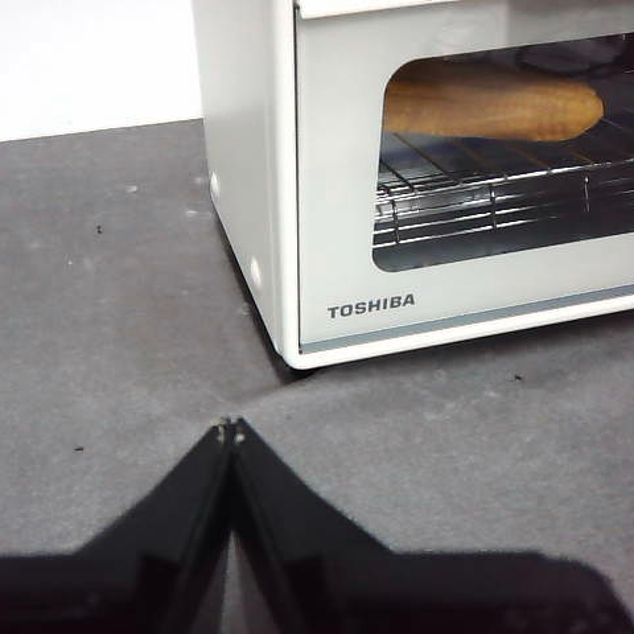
1. how should u move the fingers to reach the corn (side, height, depth)
(Unit: mm)
right 146mm / up 70mm / forward 199mm
